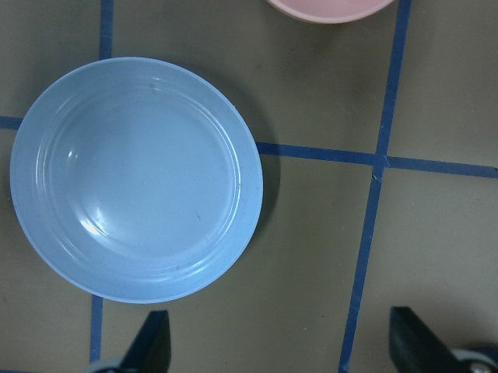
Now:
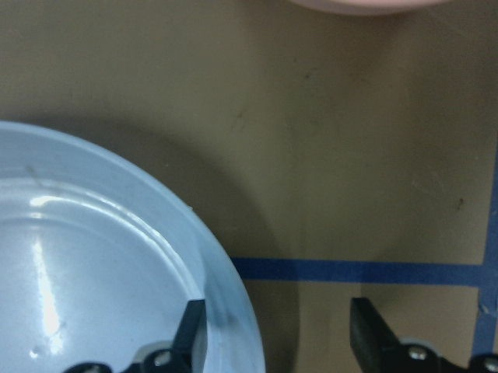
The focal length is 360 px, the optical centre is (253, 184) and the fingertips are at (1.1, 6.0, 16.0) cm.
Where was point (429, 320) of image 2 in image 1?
[346, 181]
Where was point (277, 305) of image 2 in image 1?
[269, 167]
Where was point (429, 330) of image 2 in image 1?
[346, 187]
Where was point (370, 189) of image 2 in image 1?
[320, 110]
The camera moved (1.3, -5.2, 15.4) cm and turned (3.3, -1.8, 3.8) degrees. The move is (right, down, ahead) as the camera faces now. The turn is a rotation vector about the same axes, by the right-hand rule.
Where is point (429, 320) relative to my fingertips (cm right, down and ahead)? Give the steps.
Same point in image 1: (346, 181)
Lens distortion: small
With the camera's turn undone = (346, 181) rotated by (-3.3, 1.8, -3.8) degrees = (359, 195)
Shift in y = 195 - 320 = -125 px
Pixels from centre = 195 - 184 = 11 px
Depth = (focal length × move down - pixels from centre × move ahead) / shift = (360 × (-5.2) - 11 × 15.4) / (-125) = (-1872 - 169.4) / (-125) = -2041.4 / (-125) = 16.3 cm
Right of the camera = (x - centre x) × depth / focal length = (429 - 253) × 16.3 / 360 = 8.0 cm
Down from the camera = (y - centre y) × depth / focal length = (320 - 184) × 16.3 / 360 = 6.2 cm
From the fingertips = (right, down, depth) - fingertips = (8.0, 6.2, 16.3) - (1.1, 6.0, 16.0) = (6.9, 0.2, 0.3) cm
Between the fingers? no
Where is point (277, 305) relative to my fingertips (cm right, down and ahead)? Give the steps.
Same point in image 1: (269, 167)
Lens distortion: small
With the camera's turn undone = (269, 167) rotated by (-3.3, 1.8, -3.8) degrees = (280, 186)
Shift in y = 186 - 305 = -119 px
Pixels from centre = 186 - 184 = 2 px
Depth = (focal length × move down - pixels from centre × move ahead) / shift = (360 × (-5.2) - 2 × 15.4) / (-119) = (-1872 - 30.8) / (-119) = -1902.8 / (-119) = 16.0 cm
Right of the camera = (x - centre x) × depth / focal length = (277 - 253) × 16.0 / 360 = 1.1 cm
Down from the camera = (y - centre y) × depth / focal length = (305 - 184) × 16.0 / 360 = 5.4 cm
From the fingertips = (right, down, depth) - fingertips = (1.1, 5.4, 16.0) - (1.1, 6.0, 16.0) = (0.0, -0.6, 0.0) cm
Between the fingers? yes
